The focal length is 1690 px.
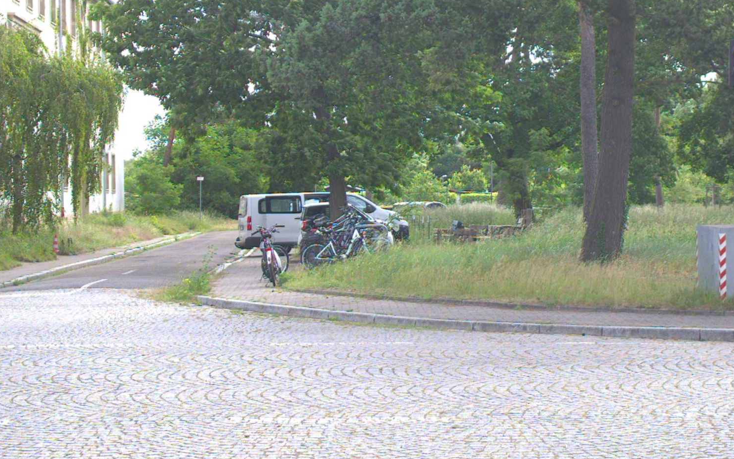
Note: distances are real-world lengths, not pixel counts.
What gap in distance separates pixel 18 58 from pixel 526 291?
99.0 ft

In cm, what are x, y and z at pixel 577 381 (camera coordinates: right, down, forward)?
(170, 122, 1368)

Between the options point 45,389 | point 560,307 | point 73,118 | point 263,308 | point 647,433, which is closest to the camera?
point 647,433

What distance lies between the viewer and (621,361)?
15.2m

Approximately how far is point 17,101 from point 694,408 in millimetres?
41225

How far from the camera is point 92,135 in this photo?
51493 millimetres

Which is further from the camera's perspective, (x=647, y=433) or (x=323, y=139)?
(x=323, y=139)

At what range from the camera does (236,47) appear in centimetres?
4323

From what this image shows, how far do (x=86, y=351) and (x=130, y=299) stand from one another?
388 inches

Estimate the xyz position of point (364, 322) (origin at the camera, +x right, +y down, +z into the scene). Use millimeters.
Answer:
(-36, 1164, 21298)

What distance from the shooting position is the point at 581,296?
2244 cm

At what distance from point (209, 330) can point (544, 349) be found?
500 cm

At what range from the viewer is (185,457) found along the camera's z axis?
9.98 meters

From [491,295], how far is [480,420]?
1180 centimetres

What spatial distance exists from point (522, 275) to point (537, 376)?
12.3 meters

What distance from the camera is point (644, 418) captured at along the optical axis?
11.7 meters

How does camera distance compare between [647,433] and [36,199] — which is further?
[36,199]

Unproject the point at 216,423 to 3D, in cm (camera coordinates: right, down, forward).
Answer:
(-103, 131, 1154)

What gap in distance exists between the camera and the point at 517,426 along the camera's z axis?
11.3 m

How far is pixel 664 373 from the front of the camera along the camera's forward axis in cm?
1426

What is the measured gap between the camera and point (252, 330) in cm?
1989

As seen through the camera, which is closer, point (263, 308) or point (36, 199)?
point (263, 308)

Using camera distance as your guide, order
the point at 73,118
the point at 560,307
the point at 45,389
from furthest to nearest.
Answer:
the point at 73,118, the point at 560,307, the point at 45,389
